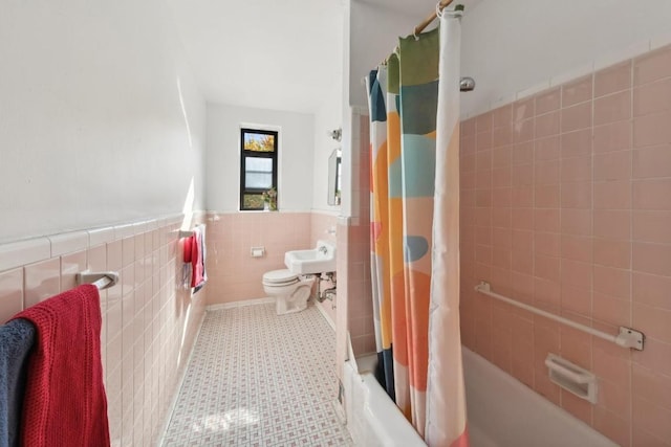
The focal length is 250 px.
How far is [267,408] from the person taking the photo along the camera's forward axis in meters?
1.53

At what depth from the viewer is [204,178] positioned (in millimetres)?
2773

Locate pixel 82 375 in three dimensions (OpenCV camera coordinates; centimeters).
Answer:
(-53, 32, 52)

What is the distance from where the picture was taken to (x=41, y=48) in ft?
1.90

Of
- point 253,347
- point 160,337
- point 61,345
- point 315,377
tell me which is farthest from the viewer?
point 253,347

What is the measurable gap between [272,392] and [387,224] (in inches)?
54.3

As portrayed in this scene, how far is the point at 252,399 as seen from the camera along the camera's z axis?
5.24 ft

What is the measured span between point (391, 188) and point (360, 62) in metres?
0.83

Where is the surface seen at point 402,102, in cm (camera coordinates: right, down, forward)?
(28, -52, 105)

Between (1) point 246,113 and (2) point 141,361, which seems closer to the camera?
(2) point 141,361

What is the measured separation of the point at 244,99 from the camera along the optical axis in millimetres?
2809

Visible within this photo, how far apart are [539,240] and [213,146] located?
3.11 m

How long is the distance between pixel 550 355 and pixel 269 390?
5.24 feet

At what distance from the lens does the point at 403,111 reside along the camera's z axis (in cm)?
104

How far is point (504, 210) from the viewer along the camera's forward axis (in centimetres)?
126

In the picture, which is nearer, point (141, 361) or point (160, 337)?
point (141, 361)

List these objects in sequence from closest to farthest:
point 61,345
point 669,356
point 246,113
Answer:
point 61,345, point 669,356, point 246,113

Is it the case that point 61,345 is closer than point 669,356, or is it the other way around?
point 61,345

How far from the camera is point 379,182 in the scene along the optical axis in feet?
4.15

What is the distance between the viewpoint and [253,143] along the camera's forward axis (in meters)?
3.20

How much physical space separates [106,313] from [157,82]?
1.18m

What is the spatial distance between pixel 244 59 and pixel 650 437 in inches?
118

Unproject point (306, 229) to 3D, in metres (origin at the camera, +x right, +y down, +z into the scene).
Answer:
(-0.38, 0.08, 3.24)
